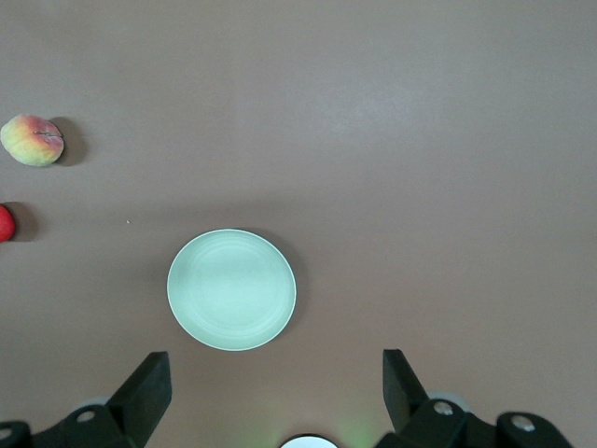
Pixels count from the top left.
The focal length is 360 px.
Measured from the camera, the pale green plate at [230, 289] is 639 millimeters away.
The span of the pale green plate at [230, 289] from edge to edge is 225 millimeters.
